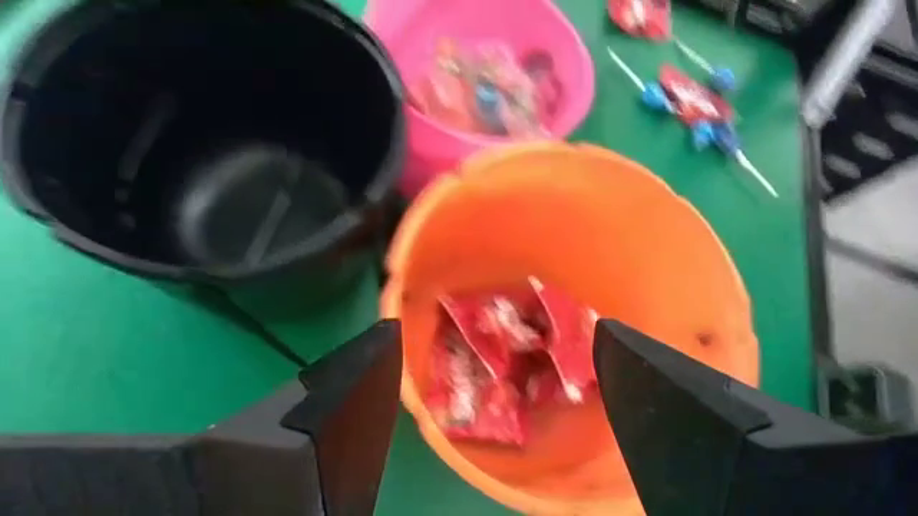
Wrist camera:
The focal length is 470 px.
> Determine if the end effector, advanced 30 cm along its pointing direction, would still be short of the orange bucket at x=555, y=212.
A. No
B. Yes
A. No
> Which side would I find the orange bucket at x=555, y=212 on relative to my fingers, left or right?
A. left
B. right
B. right
